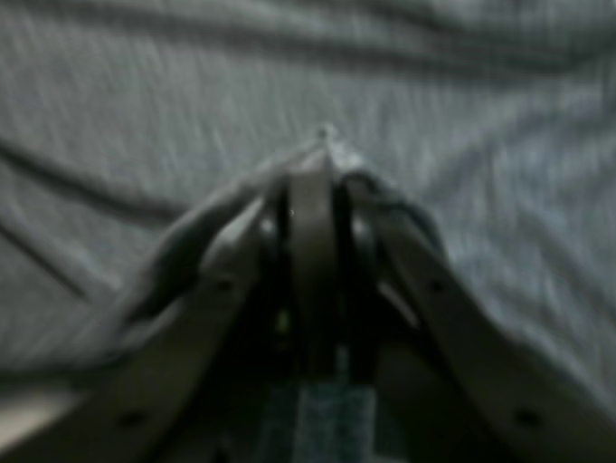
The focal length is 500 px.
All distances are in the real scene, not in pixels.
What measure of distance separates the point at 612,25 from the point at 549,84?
0.172 ft

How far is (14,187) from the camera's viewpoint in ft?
0.850

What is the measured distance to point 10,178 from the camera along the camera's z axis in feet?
0.853

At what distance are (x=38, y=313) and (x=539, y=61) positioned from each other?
0.971 ft

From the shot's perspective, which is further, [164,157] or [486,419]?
[164,157]

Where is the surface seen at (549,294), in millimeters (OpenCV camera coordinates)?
(124, 32, 245)

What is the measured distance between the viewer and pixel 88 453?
53 millimetres

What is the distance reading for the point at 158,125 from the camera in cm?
26.4

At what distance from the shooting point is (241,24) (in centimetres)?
27.7

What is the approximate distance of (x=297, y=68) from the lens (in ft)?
0.904

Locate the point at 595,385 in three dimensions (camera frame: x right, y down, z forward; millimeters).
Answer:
(145, 77, 239)

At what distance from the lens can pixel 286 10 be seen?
28.1 centimetres

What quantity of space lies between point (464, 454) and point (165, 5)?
0.277 meters

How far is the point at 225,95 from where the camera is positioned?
10.58 inches

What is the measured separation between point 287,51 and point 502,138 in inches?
5.01

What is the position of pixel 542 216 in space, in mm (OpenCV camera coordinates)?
(124, -8, 255)

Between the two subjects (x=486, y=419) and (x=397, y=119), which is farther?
(x=397, y=119)

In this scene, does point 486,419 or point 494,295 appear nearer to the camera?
point 486,419

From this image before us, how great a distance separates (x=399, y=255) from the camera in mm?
89

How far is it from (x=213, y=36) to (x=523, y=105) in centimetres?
17.4

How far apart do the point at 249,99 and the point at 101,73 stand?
7.7 centimetres
